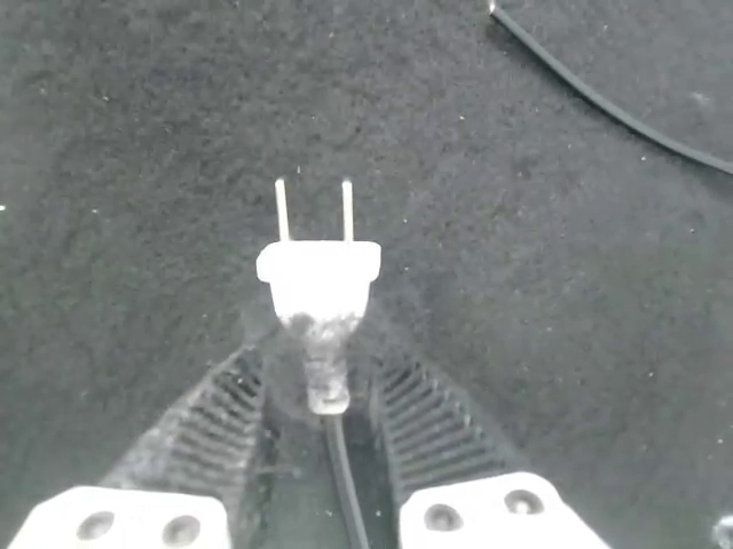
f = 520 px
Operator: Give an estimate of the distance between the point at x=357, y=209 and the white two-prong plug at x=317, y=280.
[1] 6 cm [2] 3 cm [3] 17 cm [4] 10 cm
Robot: 1
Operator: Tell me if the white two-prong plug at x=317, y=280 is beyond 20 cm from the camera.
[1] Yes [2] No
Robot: 2
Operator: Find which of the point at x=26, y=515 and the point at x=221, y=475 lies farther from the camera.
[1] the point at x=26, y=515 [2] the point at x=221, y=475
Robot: 1
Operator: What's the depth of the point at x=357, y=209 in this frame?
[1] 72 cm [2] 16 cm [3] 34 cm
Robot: 2
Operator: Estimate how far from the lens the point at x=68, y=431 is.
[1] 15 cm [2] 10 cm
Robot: 1
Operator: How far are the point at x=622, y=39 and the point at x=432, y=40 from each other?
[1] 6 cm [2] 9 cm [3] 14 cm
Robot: 1
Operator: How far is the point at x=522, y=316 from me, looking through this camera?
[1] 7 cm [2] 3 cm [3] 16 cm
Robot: 3
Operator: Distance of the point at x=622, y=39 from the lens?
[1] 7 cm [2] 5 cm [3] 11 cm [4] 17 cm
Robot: 4
